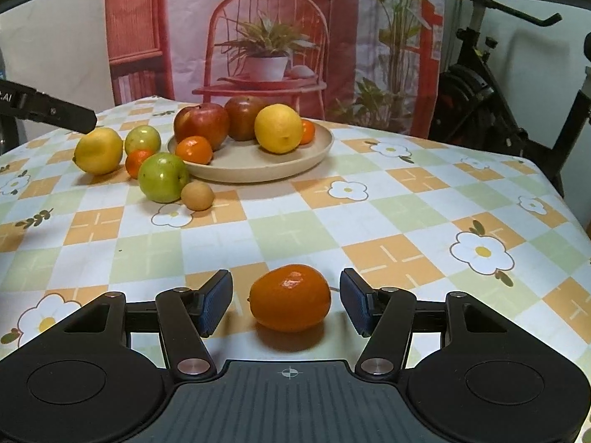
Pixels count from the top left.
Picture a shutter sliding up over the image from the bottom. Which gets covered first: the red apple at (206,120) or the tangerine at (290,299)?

the tangerine

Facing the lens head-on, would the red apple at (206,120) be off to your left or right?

right

